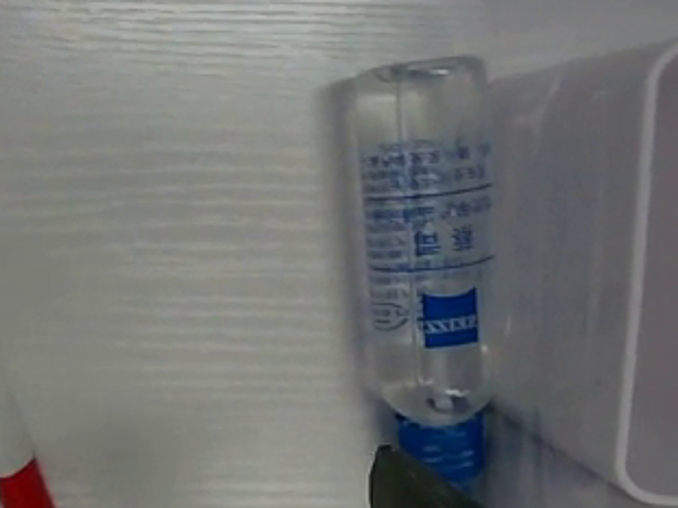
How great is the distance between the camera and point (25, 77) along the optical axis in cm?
20.4

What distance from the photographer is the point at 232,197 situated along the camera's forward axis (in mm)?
225

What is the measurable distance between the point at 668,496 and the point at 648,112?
79 millimetres

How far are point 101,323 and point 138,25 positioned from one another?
0.074 m

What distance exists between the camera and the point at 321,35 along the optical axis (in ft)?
0.747

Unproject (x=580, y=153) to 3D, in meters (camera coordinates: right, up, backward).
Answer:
(0.052, 0.021, -0.204)

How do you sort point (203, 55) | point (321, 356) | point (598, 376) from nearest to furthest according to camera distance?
point (598, 376) → point (203, 55) → point (321, 356)

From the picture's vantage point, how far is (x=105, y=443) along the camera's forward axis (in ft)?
0.725

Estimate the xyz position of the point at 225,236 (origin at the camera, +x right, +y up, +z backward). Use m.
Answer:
(-0.030, 0.004, -0.225)

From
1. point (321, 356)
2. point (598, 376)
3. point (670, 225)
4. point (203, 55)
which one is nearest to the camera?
point (598, 376)

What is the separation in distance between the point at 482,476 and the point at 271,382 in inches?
2.49

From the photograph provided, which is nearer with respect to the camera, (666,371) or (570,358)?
(570,358)

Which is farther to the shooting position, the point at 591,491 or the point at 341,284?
the point at 341,284

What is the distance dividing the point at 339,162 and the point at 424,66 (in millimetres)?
34

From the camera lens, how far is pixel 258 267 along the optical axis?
0.229 m

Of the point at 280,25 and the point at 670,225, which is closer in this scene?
the point at 280,25

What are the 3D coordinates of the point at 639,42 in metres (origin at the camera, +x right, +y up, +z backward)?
(0.081, 0.057, -0.259)

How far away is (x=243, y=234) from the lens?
0.227 meters

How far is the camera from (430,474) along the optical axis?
0.131 metres

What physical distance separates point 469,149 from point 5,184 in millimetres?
112

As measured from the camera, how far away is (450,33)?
0.239m

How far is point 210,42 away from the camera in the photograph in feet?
0.716

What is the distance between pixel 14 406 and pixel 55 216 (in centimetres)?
5.0
